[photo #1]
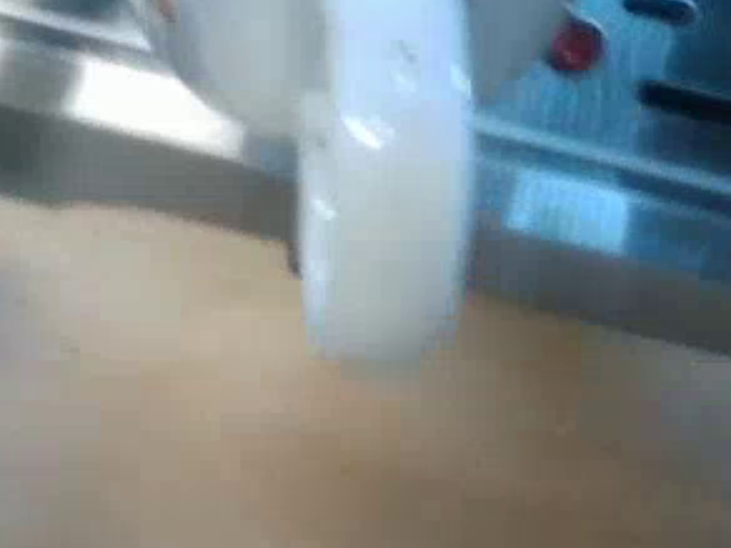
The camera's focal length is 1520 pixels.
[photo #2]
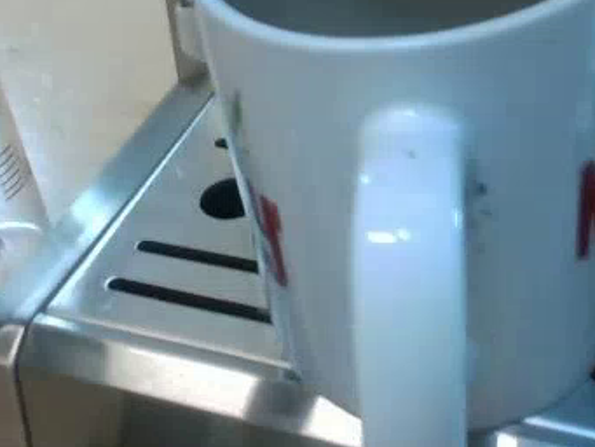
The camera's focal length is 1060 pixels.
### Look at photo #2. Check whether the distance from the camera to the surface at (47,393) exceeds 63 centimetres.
No.

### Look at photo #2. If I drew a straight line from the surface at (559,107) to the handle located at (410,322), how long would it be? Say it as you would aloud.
Five centimetres.

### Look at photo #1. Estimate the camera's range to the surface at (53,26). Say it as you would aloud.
Twenty-six centimetres.

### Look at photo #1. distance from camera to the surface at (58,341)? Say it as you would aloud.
Thirty-one centimetres.

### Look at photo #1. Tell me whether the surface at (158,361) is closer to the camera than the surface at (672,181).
No.

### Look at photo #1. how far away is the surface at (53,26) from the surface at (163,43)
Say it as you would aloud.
Four centimetres.

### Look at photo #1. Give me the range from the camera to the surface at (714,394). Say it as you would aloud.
Thirty-one centimetres.

